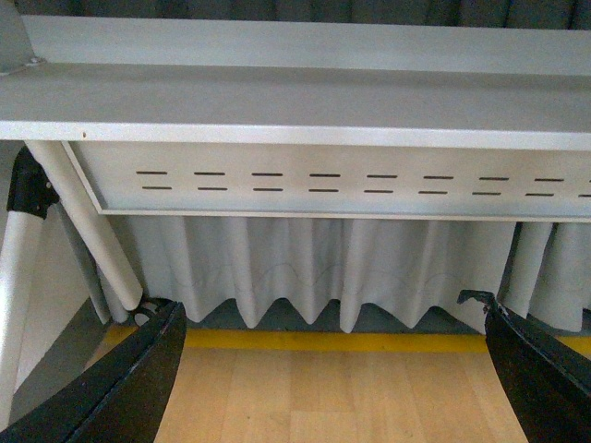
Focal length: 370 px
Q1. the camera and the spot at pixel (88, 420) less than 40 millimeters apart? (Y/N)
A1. N

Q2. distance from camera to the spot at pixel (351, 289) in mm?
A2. 766

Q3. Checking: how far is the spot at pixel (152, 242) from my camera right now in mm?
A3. 745

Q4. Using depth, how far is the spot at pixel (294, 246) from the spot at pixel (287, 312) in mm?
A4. 188

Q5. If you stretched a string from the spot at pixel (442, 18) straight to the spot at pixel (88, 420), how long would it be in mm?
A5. 676

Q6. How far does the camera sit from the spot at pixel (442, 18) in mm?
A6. 570

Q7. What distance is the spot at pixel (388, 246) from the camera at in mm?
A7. 777

